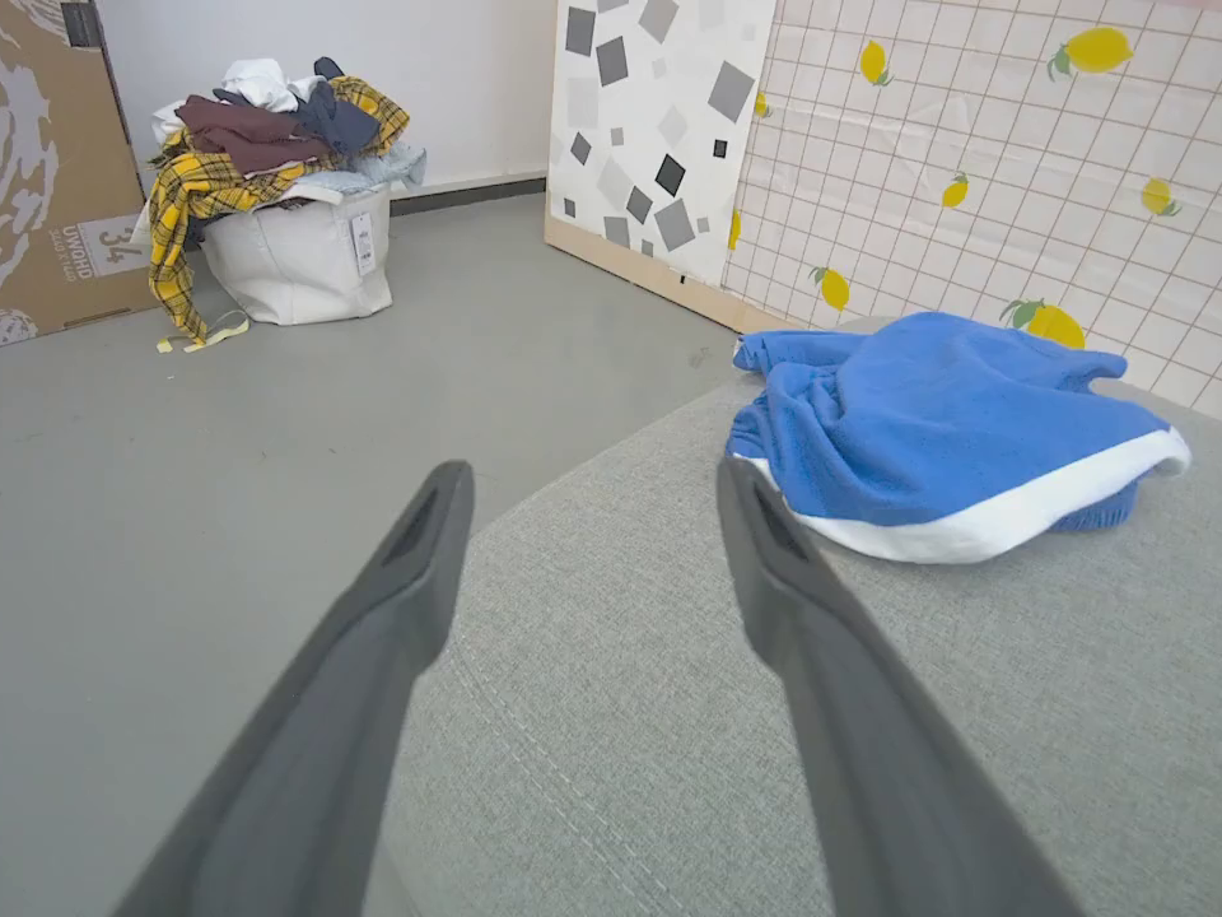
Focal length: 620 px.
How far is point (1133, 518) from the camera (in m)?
0.30
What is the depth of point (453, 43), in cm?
163.9
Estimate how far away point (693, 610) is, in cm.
26.7
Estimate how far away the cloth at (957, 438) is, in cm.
28.0
